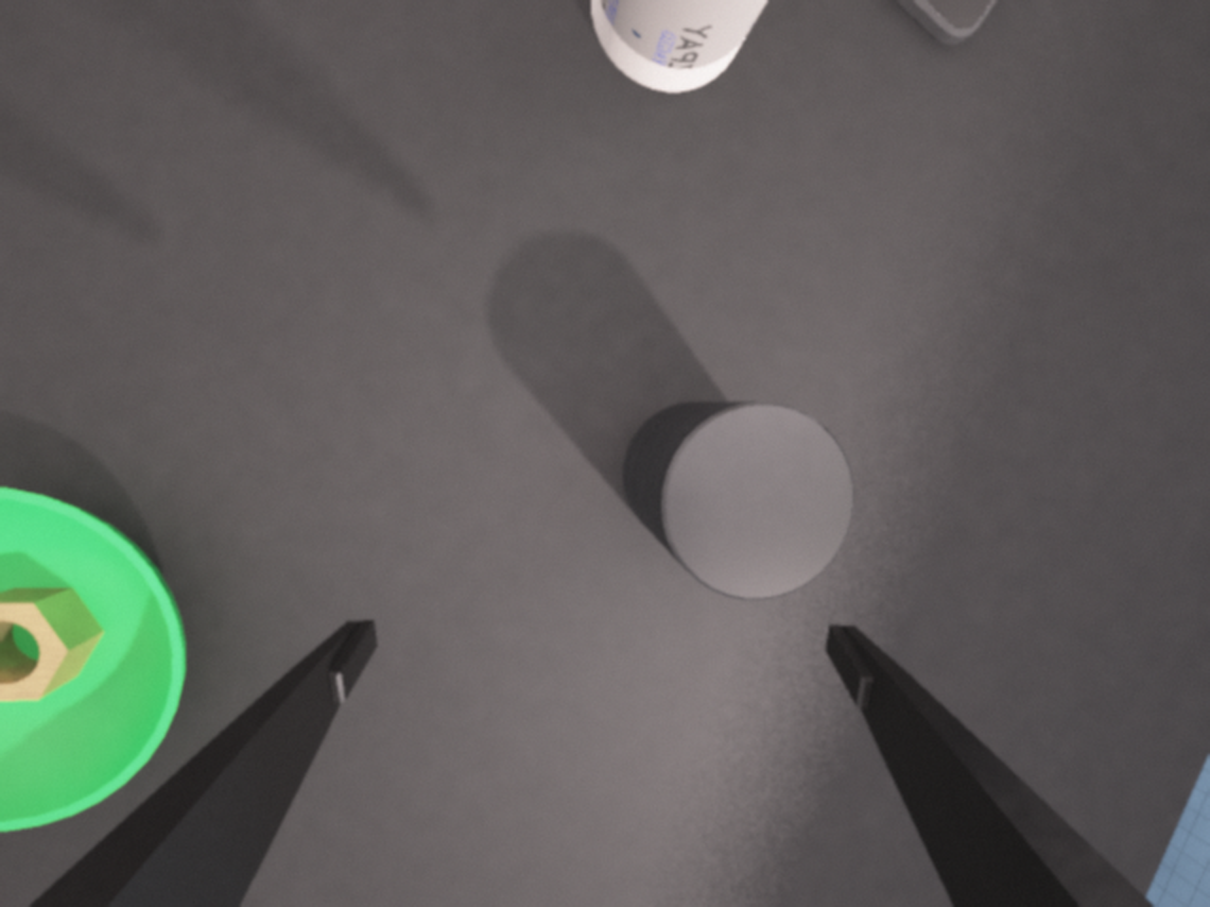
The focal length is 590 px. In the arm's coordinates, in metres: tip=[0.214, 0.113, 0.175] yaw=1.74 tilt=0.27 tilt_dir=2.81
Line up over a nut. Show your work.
Nut: pixel (55, 633)
Spot straight below the gripper: (564, 516)
Offset right in the picture ≈ -0.165 m
Offset up in the picture ≈ -0.032 m
Picture right, in the arm's axes = (cos(yaw), sin(yaw)) = (cos(1.74), sin(1.74)) = (-0.168, 0.986)
Picture up, in the arm's axes = (-sin(yaw), cos(yaw)) = (-0.986, -0.168)
Move = offset right × picture right + offset up × picture up = -0.165 × (-0.168, 0.986) + (-0.032) × (-0.986, -0.168) = (0.059, -0.157) m
New position = tip + move = (0.214, 0.113) + (0.059, -0.157) = (0.273, -0.044) m
Distance to move = √(0.059² + (-0.157)²) = 0.168 m
Already lined up (within 0.02 m)? 0.168 ≥ 0.02, so no
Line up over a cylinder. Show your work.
Cylinder: pixel (742, 494)
Spot straight below the gripper: (564, 516)
Offset right in the picture ≈ 0.046 m
Offset up in the picture ≈ 0.020 m
Picture right, in the arm's axes = (cos(yaw), sin(yaw)) = (cos(1.74), sin(1.74)) = (-0.168, 0.986)
Picture up, in the arm's axes = (-sin(yaw), cos(yaw)) = (-0.986, -0.168)
Move = offset right × picture right + offset up × picture up = 0.046 × (-0.168, 0.986) + 0.020 × (-0.986, -0.168) = (-0.027, 0.042) m
New position = tip + move = (0.214, 0.113) + (-0.027, 0.042) = (0.187, 0.155) m
Distance to move = √((-0.027)² + 0.042²) = 0.050 m
Already lined up (within 0.02 m)? 0.050 ≥ 0.02, so no
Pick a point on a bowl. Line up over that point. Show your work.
Bowl: pixel (112, 684)
Spot straight below the gripper: (564, 516)
Offset right in the picture ≈ -0.161 m
Offset up in the picture ≈ -0.057 m
Picture right, in the arm's axes = (cos(yaw), sin(yaw)) = (cos(1.74), sin(1.74)) = (-0.168, 0.986)
Picture up, in the arm's axes = (-sin(yaw), cos(yaw)) = (-0.986, -0.168)
Move = offset right × picture right + offset up × picture up = -0.161 × (-0.168, 0.986) + (-0.057) × (-0.986, -0.168) = (0.083, -0.149) m
New position = tip + move = (0.214, 0.113) + (0.083, -0.149) = (0.297, -0.036) m
Distance to move = √(0.083² + (-0.149)²) = 0.171 m
Already lined up (within 0.02 m)? 0.171 ≥ 0.02, so no
